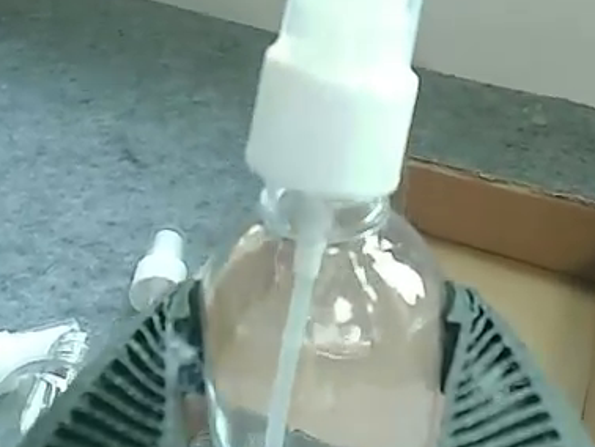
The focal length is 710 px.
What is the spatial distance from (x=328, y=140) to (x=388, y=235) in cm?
1.9

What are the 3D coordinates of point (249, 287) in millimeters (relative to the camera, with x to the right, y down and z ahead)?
(-7, 9, 107)

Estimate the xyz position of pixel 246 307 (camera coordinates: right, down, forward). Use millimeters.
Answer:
(-7, 12, 107)

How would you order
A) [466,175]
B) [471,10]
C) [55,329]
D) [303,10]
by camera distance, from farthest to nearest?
[471,10], [466,175], [55,329], [303,10]

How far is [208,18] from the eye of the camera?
556 mm

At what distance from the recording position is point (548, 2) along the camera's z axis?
0.42 m

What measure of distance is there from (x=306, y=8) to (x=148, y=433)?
0.188 feet

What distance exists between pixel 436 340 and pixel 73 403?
0.05 metres

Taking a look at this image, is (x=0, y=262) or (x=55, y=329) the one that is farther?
(x=0, y=262)

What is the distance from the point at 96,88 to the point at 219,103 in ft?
0.27

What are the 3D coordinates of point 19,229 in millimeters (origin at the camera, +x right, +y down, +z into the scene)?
(-134, 2, 355)

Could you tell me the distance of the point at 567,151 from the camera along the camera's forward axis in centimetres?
40.8

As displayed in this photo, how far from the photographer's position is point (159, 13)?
564mm

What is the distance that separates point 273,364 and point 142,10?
513mm

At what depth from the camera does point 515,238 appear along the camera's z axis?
12.81 inches

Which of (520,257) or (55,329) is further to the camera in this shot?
(520,257)

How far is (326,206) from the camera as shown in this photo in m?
0.10

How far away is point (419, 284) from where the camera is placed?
0.10m

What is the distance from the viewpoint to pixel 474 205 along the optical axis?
1.070 ft

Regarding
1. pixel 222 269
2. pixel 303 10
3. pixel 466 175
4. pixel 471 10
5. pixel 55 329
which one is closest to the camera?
pixel 303 10

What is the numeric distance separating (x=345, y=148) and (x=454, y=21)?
1.322ft

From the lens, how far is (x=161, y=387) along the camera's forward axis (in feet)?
0.33

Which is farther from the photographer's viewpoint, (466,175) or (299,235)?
(466,175)
